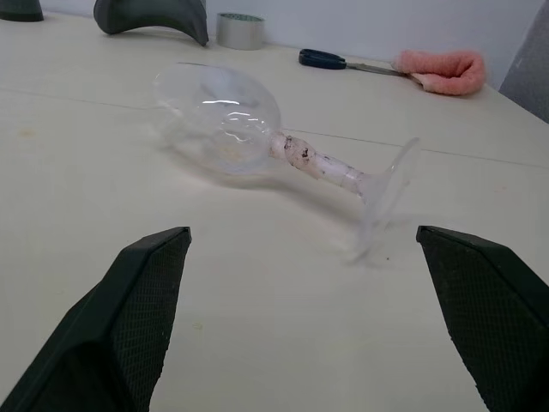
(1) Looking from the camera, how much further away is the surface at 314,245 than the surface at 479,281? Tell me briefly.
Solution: 13.1 cm behind.
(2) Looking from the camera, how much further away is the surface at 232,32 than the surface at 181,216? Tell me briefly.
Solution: 36.8 cm behind.
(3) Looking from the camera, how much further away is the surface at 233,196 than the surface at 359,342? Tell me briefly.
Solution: 8.6 cm behind.
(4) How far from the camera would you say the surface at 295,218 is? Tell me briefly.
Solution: Looks like 22.2 cm.
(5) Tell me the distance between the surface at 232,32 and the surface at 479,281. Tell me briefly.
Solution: Roughly 60.5 cm in a straight line.
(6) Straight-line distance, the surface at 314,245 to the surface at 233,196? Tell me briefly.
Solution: About 6.6 cm, straight-line.
